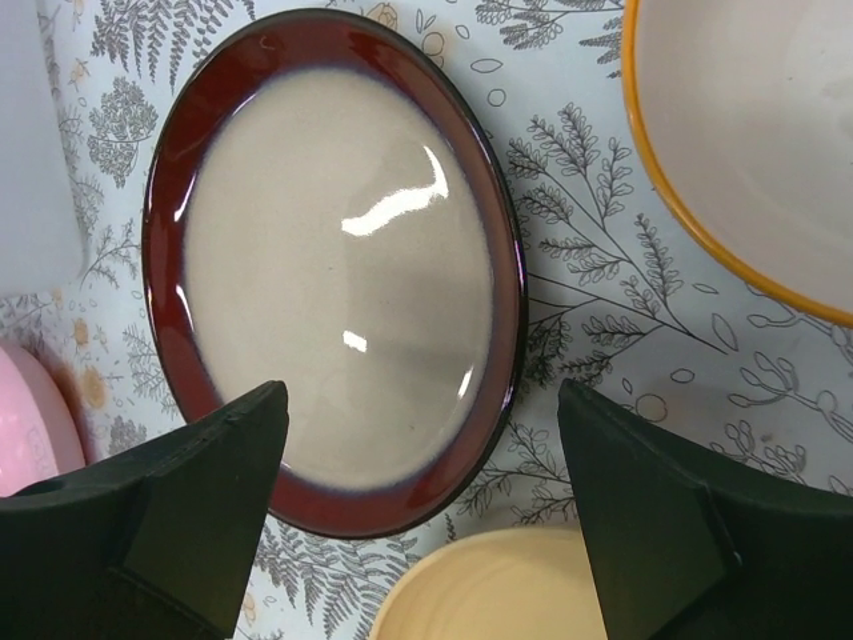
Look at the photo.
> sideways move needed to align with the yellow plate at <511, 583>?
3.2 cm to the right
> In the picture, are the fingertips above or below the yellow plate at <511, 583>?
above
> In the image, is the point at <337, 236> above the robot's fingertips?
yes
